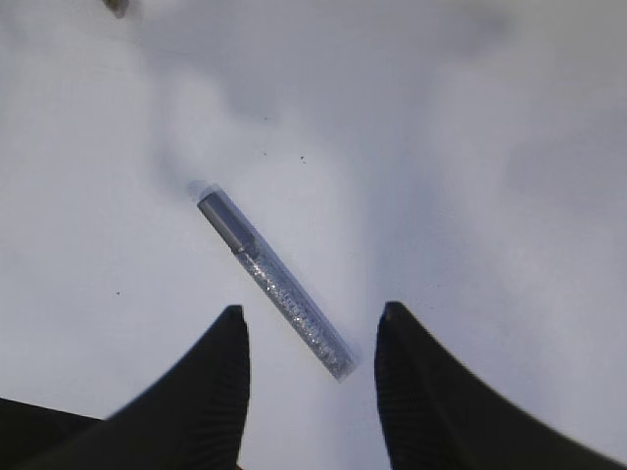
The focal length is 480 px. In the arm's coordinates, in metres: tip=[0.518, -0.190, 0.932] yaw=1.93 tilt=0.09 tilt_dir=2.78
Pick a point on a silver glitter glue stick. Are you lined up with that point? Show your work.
Silver glitter glue stick: pixel (249, 247)
Going straight down, the gripper lands at: (290, 172)
Gap right in the picture ≈ -0.023 m
Gap up in the picture ≈ -0.035 m
Picture right, in the arm's axes = (cos(yaw), sin(yaw)) = (cos(1.93), sin(1.93)) = (-0.352, 0.936)
Picture up, in the arm's axes = (-sin(yaw), cos(yaw)) = (-0.936, -0.352)
Move = gap right * picture right + gap up * picture up = -0.023 * (-0.352, 0.936) + (-0.035) * (-0.936, -0.352) = (0.041, -0.009) m
New position = tip + move = (0.518, -0.190) + (0.041, -0.009) = (0.559, -0.199) m
Length of the move = sqrt(0.041^2 + (-0.009)^2) = 0.042 m
Lined up (within 0.02 m)? 0.042 >= 0.02, so no
